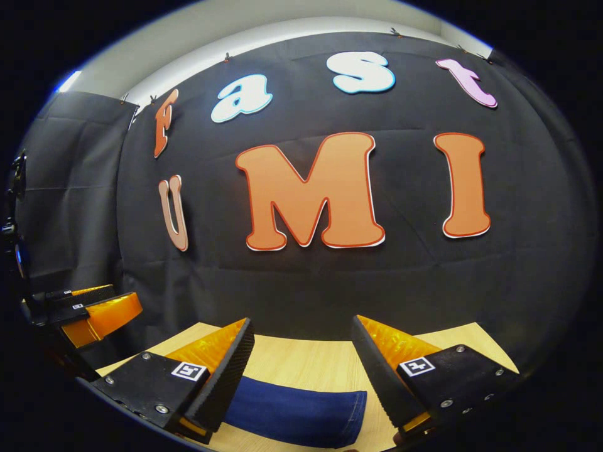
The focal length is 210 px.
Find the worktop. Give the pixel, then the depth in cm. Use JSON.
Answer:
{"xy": [308, 358], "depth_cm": 49.2}

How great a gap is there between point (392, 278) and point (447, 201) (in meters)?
0.26

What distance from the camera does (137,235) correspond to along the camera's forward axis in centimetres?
65.4

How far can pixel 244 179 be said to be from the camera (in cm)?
52.3

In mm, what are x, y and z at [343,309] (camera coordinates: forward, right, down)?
(515, 120, 265)

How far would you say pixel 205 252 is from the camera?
61.8cm

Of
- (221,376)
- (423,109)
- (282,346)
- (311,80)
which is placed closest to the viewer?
(221,376)

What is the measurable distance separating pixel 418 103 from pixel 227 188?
0.61 meters

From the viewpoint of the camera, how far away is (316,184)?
464 mm

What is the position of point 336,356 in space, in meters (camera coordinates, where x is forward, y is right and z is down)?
(0.490, 0.111, 0.452)

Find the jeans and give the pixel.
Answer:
(298,410)

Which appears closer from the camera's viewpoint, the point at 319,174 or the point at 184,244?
the point at 319,174

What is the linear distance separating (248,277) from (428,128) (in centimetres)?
70.0

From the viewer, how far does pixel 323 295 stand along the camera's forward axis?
0.52 metres

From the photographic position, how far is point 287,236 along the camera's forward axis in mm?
505

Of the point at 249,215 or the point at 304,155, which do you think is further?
the point at 249,215

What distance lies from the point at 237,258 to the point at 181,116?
2.245 feet

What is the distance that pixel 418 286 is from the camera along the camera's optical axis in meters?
0.45

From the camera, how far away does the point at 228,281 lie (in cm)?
60.4
